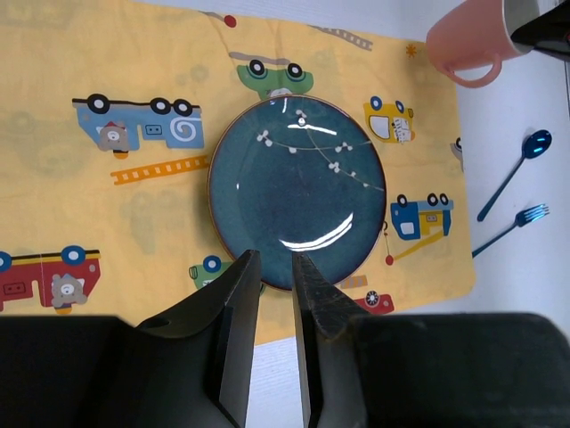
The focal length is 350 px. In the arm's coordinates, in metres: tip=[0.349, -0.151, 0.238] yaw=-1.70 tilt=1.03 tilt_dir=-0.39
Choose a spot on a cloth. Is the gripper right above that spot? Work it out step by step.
Cloth: at (123, 93)
Going straight down, the gripper lands at: (195, 253)
Gap right in the picture ≈ -0.072 m
Gap up in the picture ≈ 0.153 m
Picture right, in the arm's axes = (cos(yaw), sin(yaw)) = (cos(-1.70), sin(-1.70)) = (-0.129, -0.992)
Picture up, in the arm's axes = (-sin(yaw), cos(yaw)) = (0.992, -0.129)
Move = gap right * picture right + gap up * picture up = -0.072 * (-0.129, -0.992) + 0.153 * (0.992, -0.129) = (0.161, 0.052) m
New position = tip + move = (0.349, -0.151) + (0.161, 0.052) = (0.510, -0.099) m
Distance to move = sqrt(0.161^2 + 0.052^2) = 0.169 m
Lined up (within 0.02 m)? 0.169 >= 0.02, so no
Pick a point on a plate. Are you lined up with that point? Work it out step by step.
Plate: at (297, 182)
Going straight down, the gripper lands at: (195, 253)
Gap right in the picture ≈ 0.111 m
Gap up in the picture ≈ 0.079 m
Picture right, in the arm's axes = (cos(yaw), sin(yaw)) = (cos(-1.70), sin(-1.70)) = (-0.129, -0.992)
Picture up, in the arm's axes = (-sin(yaw), cos(yaw)) = (0.992, -0.129)
Move = gap right * picture right + gap up * picture up = 0.111 * (-0.129, -0.992) + 0.079 * (0.992, -0.129) = (0.064, -0.120) m
New position = tip + move = (0.349, -0.151) + (0.064, -0.120) = (0.413, -0.271) m
Distance to move = sqrt(0.064^2 + (-0.120)^2) = 0.136 m
Lined up (within 0.02 m)? 0.136 >= 0.02, so no
